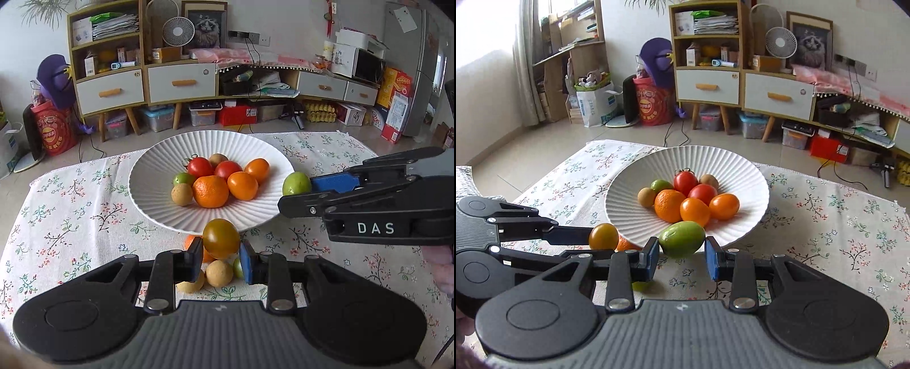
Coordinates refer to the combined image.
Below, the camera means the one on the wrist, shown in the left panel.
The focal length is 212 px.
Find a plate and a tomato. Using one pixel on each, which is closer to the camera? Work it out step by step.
Plate: at (159, 159), depth ~ 29.4 cm
Tomato: at (221, 238), depth ~ 15.1 cm
Compare the depths: 15.1 < 29.4
Closer: tomato
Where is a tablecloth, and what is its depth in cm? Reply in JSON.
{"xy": [71, 204], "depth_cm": 26.3}
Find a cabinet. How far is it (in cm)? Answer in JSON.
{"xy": [113, 91], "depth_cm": 88.3}
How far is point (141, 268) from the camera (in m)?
0.096
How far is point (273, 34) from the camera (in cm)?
113.5
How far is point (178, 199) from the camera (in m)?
0.234
